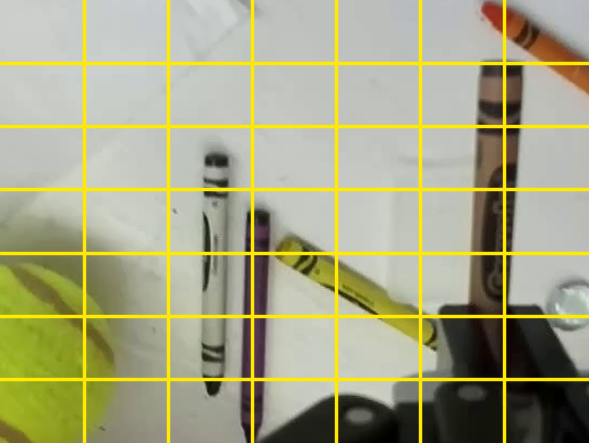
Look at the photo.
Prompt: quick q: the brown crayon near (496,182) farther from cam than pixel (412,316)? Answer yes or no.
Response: No

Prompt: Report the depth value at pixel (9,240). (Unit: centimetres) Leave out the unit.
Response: 27.6

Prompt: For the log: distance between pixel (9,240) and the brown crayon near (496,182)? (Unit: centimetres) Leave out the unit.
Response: 18.4

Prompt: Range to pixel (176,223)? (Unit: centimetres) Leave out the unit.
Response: 28.0

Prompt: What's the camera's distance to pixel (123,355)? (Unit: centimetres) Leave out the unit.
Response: 29.1

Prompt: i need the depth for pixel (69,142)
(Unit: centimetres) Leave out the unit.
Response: 26.9

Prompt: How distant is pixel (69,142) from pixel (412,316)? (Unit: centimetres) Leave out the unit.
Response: 13.4

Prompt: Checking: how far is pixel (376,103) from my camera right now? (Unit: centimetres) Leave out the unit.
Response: 27.6

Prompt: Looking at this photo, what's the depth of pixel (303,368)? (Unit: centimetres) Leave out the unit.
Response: 29.9

